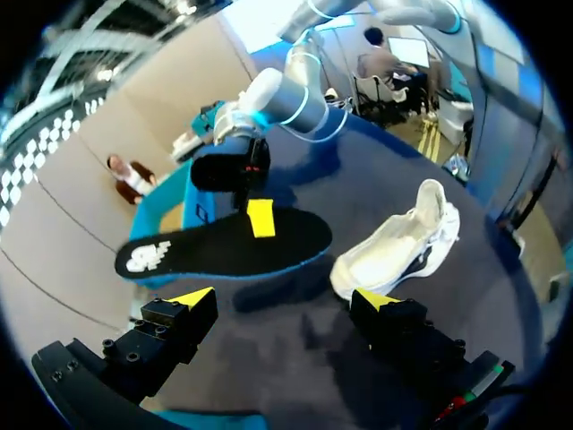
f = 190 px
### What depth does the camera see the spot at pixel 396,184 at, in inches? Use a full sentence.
Seen from the camera, the spot at pixel 396,184 lies at a depth of 16.0 inches.

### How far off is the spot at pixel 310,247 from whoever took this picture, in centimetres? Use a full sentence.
Looking through the camera, the spot at pixel 310,247 is about 19.3 centimetres away.

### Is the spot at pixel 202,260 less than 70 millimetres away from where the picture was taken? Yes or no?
No

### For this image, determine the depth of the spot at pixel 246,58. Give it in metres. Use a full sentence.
Looking through the camera, the spot at pixel 246,58 is about 1.499 metres away.

